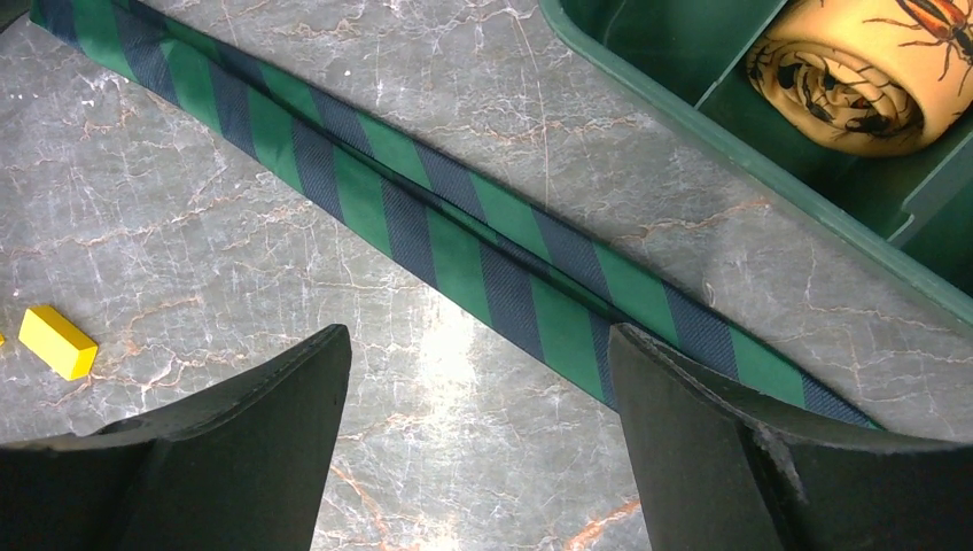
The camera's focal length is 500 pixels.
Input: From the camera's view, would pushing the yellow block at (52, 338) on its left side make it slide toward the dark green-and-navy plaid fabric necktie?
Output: yes
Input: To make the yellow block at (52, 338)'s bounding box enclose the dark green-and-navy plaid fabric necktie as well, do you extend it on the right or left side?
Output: right
